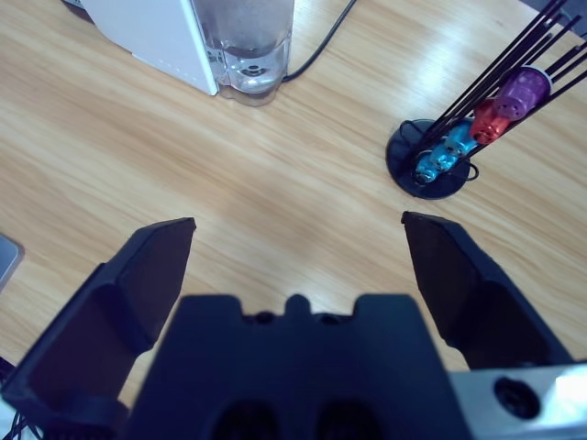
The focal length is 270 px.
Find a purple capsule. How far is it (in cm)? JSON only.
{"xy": [528, 84], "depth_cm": 18.9}
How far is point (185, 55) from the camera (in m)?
0.296
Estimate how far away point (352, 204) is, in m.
0.342
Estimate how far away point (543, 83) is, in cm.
18.8
